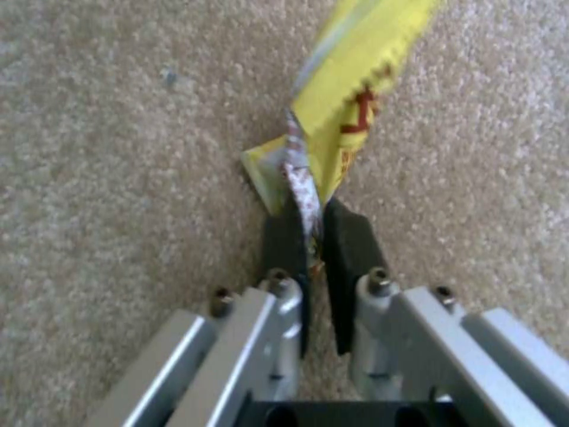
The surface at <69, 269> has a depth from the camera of 11.7 cm.
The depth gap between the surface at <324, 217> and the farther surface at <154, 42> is 2.9 cm.
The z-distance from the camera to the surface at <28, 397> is 10.4 cm.
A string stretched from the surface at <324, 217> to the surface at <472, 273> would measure 6.7 cm.
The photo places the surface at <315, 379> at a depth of 11.3 cm.
